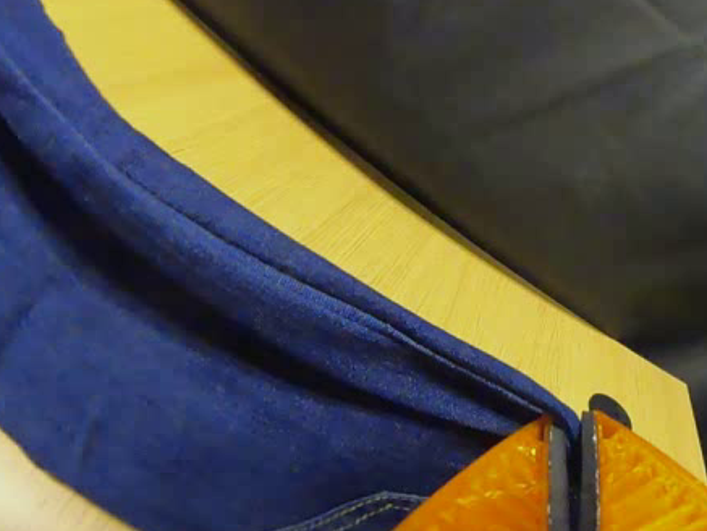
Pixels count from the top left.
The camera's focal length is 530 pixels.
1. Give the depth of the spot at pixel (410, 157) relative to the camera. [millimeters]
482 mm.
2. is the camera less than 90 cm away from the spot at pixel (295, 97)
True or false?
True.
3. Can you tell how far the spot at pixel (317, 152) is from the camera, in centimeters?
50.9 cm.
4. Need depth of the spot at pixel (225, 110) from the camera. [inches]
18.5 in.
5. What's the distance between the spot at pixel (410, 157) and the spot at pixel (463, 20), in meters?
0.158 m.
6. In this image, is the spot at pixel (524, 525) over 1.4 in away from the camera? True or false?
True.
